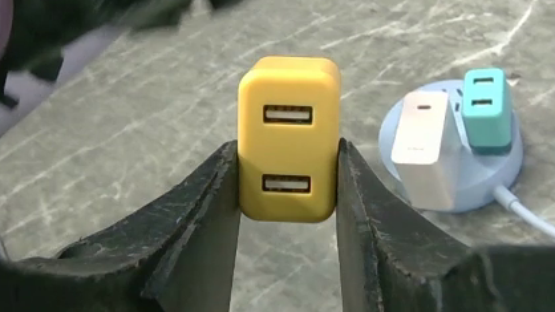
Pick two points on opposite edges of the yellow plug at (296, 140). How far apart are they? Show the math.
Physical span ≈ 2.5 cm
Opposite edges: (238, 140), (337, 140)
Span in the image = 337 - 238 = 99 px
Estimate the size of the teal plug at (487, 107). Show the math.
Physical span ≈ 5.6 cm
Opposite edges: (487, 69), (487, 154)
Span in the image = 154 - 69 = 85 px
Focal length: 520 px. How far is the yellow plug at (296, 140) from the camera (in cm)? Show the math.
Distance from the camera = focal length * physical span / span in the image = 520 * 2.5 / 99 = 13.1 cm
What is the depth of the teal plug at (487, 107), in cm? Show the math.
Distance from the camera = focal length * physical span / span in the image = 520 * 5.6 / 85 = 34.3 cm
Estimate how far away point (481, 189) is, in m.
0.347
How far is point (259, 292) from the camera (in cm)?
38.3
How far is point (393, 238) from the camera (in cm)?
8.2
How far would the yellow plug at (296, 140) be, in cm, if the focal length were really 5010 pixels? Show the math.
Distance from the camera = focal length * physical span / span in the image = 5010 * 2.5 / 99 = 126.5 cm
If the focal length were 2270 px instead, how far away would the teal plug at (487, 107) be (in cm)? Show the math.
Distance from the camera = focal length * physical span / span in the image = 2270 * 5.6 / 85 = 149.6 cm
